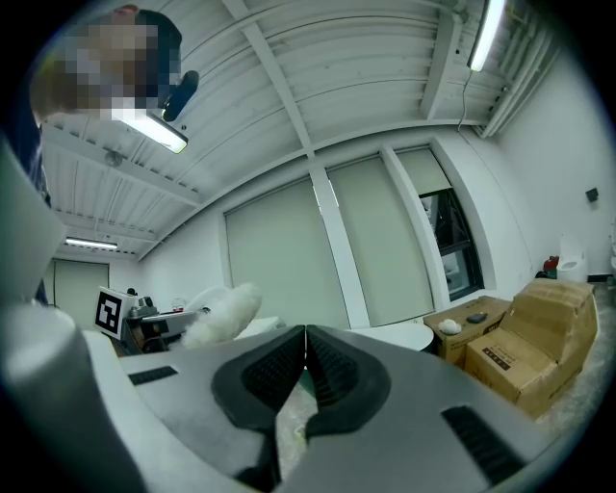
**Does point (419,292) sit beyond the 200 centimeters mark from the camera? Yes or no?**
No.

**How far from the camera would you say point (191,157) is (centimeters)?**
125.8 centimeters.

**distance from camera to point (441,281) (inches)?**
44.8 inches.

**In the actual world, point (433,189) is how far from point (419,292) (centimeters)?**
127.9 centimeters.

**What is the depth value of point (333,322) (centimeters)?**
154.0 centimeters.

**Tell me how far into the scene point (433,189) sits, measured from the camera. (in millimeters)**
1415 millimeters.

